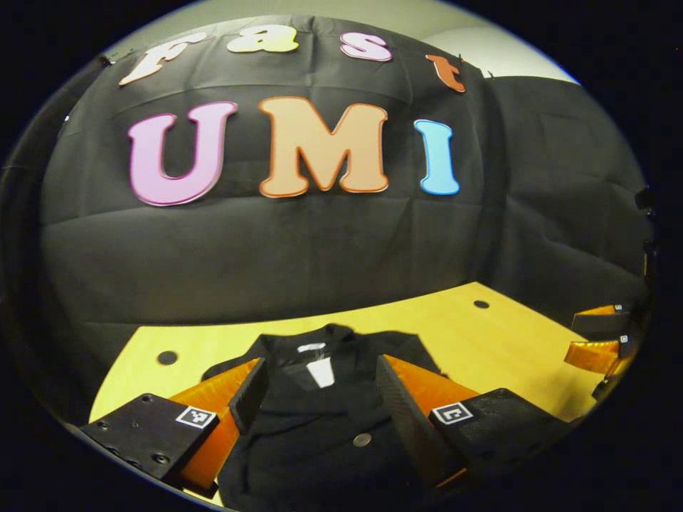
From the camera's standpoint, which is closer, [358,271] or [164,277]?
[164,277]

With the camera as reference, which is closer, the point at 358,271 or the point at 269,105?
the point at 269,105

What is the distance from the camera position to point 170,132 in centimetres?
35.5

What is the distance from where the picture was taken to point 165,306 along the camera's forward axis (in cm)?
42.7

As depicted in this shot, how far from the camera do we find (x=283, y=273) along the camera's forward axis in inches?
21.03

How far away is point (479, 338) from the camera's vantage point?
42.2cm

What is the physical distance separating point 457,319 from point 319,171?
543mm

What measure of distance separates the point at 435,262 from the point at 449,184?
10.90 inches

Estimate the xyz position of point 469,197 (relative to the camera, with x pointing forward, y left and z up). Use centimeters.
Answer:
(64.0, -42.7, 21.8)

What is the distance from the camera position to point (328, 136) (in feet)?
1.521

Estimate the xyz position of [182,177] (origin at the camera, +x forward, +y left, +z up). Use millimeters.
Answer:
(404, 368, 215)

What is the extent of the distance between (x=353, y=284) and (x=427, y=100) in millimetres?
685

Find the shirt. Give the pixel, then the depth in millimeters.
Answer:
(319, 419), 230 millimeters

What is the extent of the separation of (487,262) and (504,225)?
16.3 cm

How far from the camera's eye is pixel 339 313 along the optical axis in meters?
0.572

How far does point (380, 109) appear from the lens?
47.1 centimetres

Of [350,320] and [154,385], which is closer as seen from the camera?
[154,385]

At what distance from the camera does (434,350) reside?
0.402 m
